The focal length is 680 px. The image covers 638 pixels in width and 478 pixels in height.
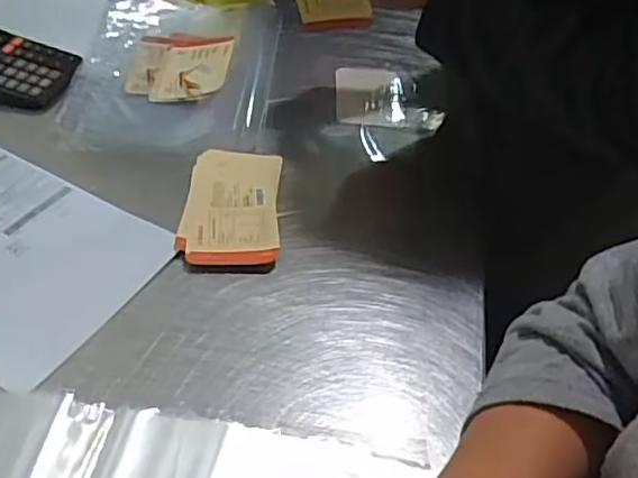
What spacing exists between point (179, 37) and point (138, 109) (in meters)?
0.160

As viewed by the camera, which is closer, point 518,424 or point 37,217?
point 518,424

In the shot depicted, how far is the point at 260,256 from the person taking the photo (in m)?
0.640

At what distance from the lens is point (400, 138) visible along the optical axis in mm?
807

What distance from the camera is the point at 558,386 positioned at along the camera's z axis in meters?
0.329

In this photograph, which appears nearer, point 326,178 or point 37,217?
point 37,217

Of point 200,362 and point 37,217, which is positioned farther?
point 37,217

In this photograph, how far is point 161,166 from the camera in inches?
30.84

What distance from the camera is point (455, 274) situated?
2.166 ft

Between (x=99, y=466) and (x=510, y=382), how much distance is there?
0.305m

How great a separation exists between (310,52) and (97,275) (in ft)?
1.628

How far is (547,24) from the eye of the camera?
1.957 feet

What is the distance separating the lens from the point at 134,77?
86.9 cm

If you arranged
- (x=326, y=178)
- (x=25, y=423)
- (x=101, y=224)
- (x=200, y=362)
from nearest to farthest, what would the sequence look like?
(x=25, y=423) < (x=200, y=362) < (x=101, y=224) < (x=326, y=178)

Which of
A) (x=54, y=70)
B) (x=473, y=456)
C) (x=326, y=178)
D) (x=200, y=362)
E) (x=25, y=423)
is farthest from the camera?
(x=54, y=70)

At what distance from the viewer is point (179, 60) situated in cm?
88.8

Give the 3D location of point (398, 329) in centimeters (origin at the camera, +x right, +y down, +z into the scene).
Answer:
(7.0, 8.0, 60.6)

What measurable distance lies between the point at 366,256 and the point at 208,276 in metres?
0.157

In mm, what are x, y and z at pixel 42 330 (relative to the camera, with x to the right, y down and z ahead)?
(-234, 77, 566)

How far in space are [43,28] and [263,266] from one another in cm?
60.3

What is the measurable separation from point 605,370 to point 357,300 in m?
0.309

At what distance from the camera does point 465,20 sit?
667mm

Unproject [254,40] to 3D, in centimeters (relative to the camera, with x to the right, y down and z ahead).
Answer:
(-9.0, -27.5, 94.4)
